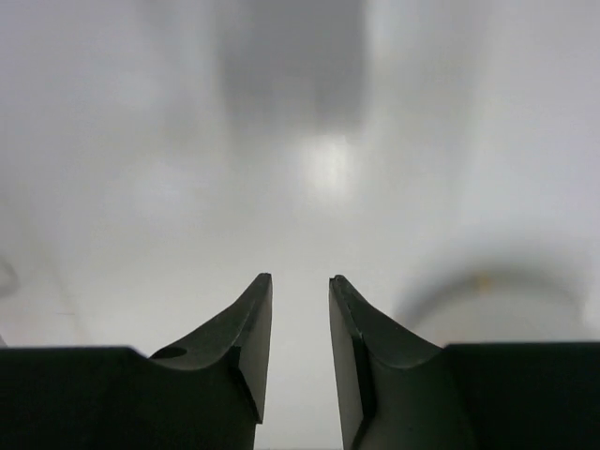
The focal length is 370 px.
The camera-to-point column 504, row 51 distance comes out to 196 mm.
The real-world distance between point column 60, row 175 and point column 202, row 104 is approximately 110 mm.
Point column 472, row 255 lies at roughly 265 mm from the camera.
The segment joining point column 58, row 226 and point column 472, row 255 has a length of 296 mm.
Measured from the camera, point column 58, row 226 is 259 mm away.
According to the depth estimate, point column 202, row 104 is 214 mm from the camera.
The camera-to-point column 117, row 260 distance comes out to 274 mm.
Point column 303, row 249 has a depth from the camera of 266 mm.
